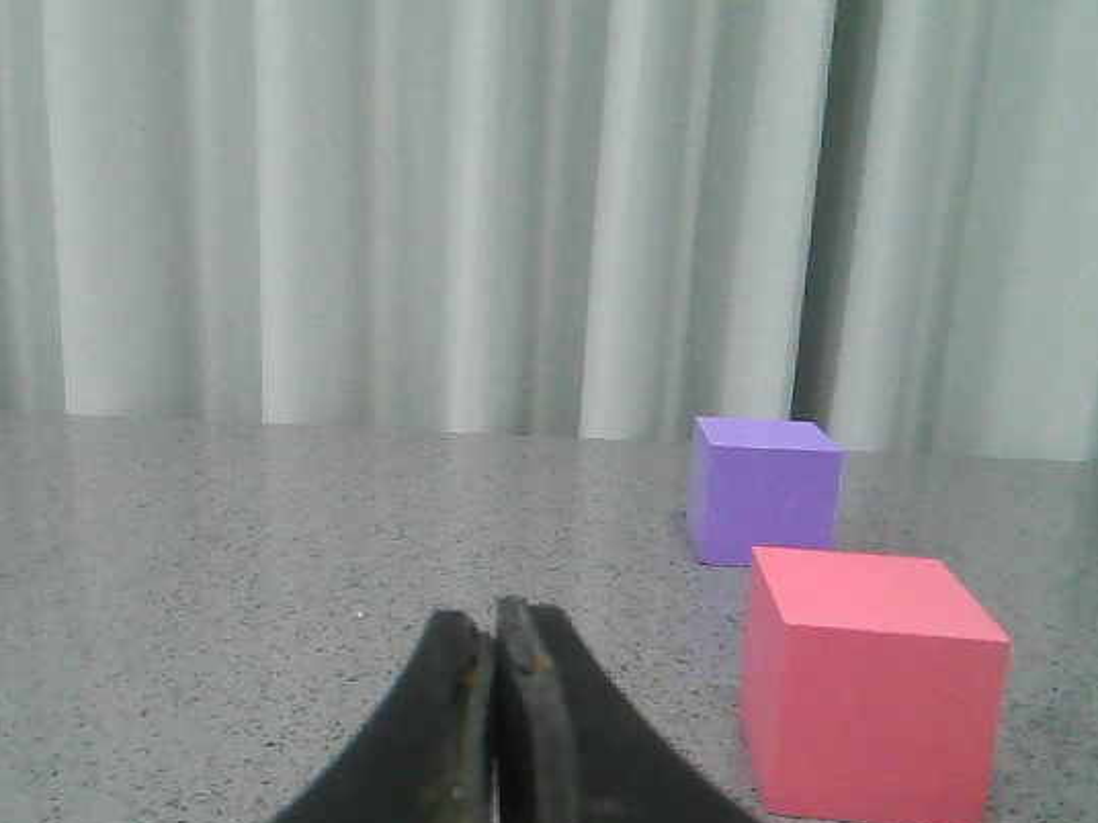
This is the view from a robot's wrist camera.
Measured across, the pinkish-red cube seen at (873, 656) comes to 77mm.
